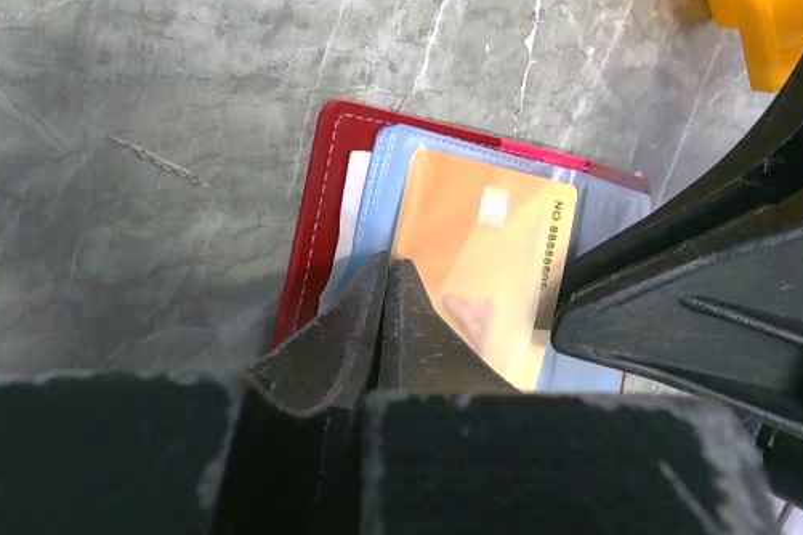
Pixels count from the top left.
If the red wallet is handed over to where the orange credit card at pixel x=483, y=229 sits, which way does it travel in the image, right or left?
right
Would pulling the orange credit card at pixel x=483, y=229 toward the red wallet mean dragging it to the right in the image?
no
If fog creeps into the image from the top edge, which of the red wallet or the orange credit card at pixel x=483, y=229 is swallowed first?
the red wallet
